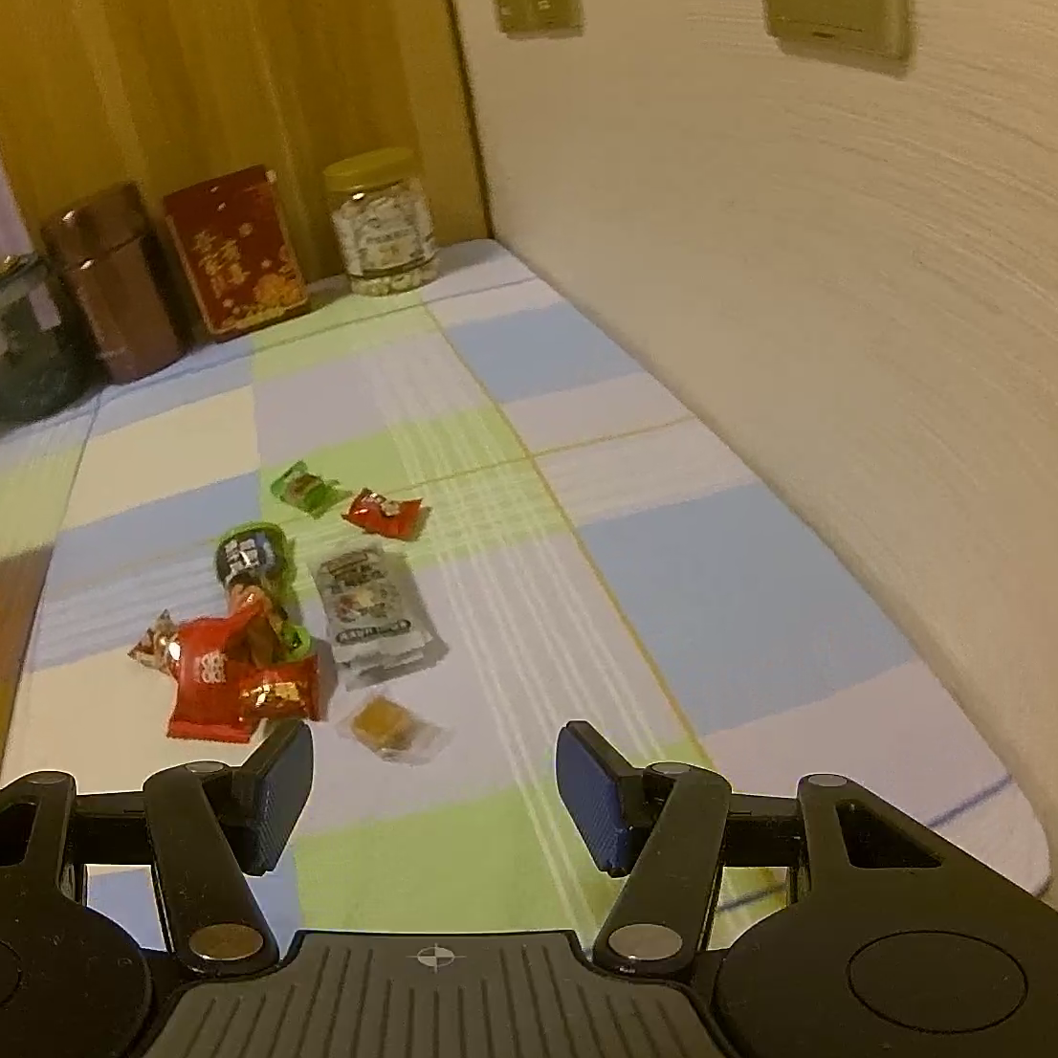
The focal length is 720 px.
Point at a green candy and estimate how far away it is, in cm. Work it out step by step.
Position in the image: (303, 489)
Endpoints: (280, 475), (334, 506)
Span in the image = sqrt((334 - 280)**2 + (506 - 475)**2) = 62 px
True span ~ 4.2 cm
Depth = focal length * true span / span in the image = 720 * 4.2 / 62 = 48.8 cm
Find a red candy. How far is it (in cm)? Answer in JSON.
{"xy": [385, 513], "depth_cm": 40.8}
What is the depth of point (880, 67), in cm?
18.2
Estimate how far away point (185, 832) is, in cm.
7.5
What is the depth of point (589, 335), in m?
0.555
